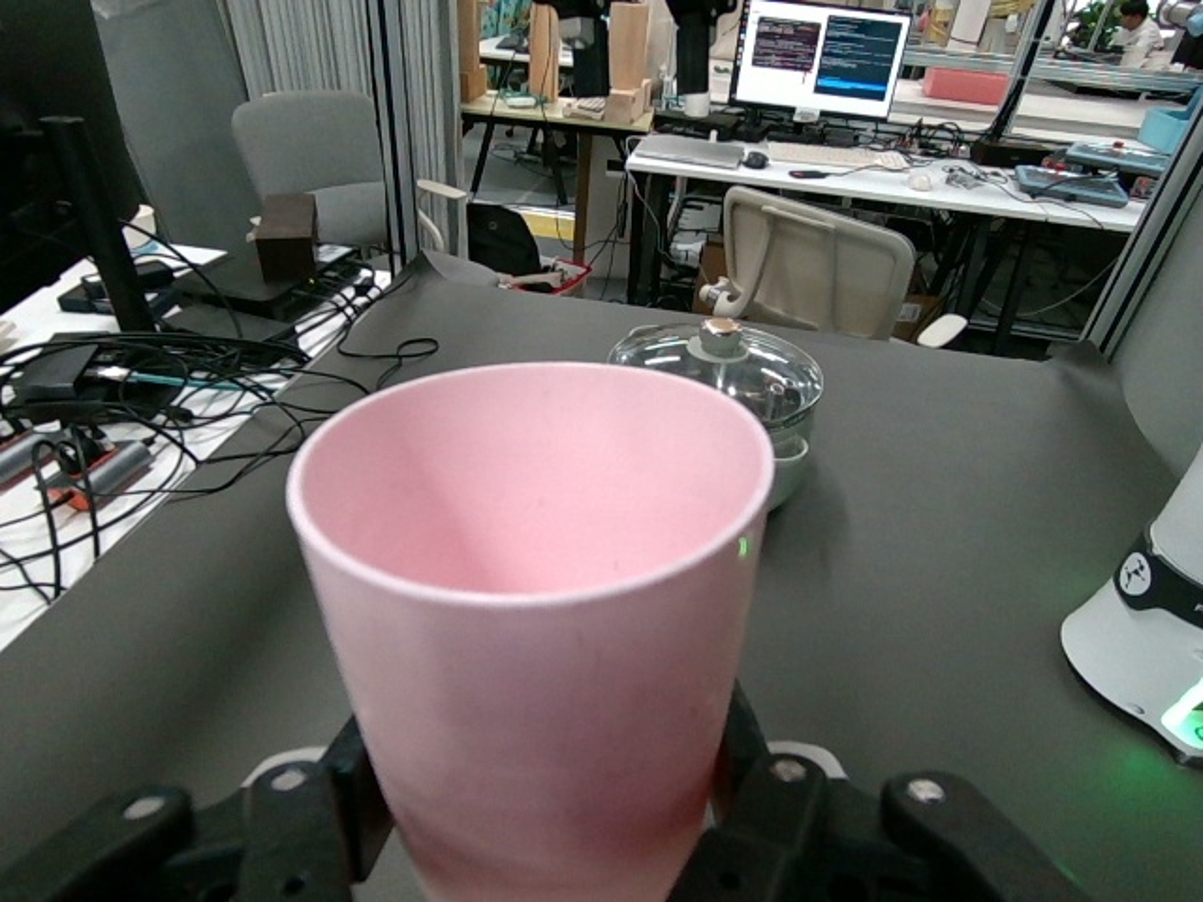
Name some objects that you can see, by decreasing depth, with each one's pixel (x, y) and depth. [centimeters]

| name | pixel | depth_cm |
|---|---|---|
| red box | [942, 83] | 291.7 |
| computer monitor | [792, 55] | 231.6 |
| gray office chair | [326, 145] | 201.4 |
| beige mesh office chair | [790, 262] | 152.8 |
| dark brown box | [286, 233] | 111.2 |
| computer monitor | [68, 177] | 80.7 |
| pot with glass lid | [762, 371] | 77.8 |

